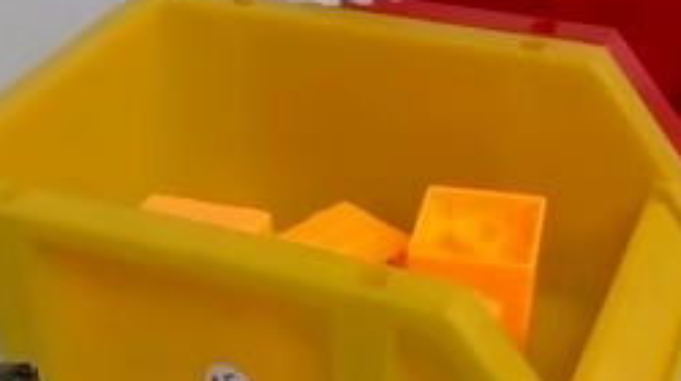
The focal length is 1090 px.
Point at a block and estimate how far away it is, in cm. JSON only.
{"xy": [478, 238], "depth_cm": 27.3}
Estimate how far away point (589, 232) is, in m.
0.288
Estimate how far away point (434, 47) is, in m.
0.283
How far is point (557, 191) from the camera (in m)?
0.287
